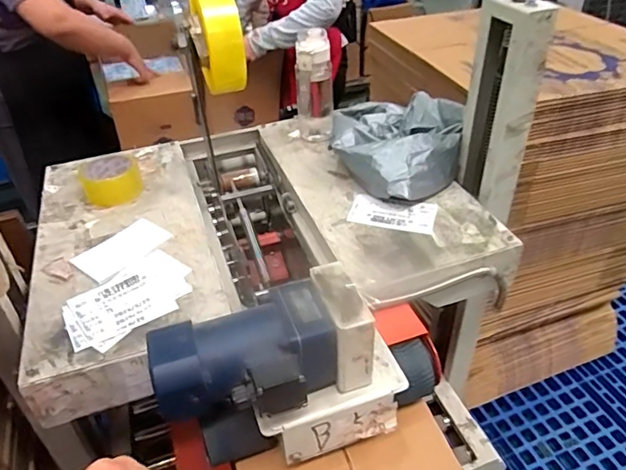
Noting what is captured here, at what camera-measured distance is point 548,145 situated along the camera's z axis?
1016 mm

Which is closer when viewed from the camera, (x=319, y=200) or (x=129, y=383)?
(x=129, y=383)

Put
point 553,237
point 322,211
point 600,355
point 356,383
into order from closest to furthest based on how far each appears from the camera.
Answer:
1. point 356,383
2. point 322,211
3. point 553,237
4. point 600,355

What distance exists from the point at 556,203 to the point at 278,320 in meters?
0.801

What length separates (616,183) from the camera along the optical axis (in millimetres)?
1120

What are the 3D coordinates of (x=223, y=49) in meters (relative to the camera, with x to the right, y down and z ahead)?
(-0.135, -0.278, 0.768)

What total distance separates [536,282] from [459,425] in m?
0.445

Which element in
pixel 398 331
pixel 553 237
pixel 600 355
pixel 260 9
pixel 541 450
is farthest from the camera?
pixel 260 9

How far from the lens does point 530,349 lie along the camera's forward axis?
138.6 cm

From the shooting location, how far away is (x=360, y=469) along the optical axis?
0.624m

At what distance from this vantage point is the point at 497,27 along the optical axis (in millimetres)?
717

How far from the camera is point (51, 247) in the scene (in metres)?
0.776

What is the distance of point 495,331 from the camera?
1307 mm

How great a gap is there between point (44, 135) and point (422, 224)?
1307 millimetres

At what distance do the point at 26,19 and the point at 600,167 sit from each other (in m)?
1.409

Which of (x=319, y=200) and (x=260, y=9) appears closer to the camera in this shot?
(x=319, y=200)

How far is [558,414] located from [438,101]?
0.963 m

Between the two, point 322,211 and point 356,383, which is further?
point 322,211

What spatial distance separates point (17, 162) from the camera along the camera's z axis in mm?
1612

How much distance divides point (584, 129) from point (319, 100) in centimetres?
53.4

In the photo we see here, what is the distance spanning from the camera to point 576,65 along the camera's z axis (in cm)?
107.8

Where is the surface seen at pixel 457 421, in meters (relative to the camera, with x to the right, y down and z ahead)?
(0.283, 0.365, 1.003)

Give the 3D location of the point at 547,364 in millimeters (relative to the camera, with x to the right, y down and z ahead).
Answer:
(654, 360, 1427)
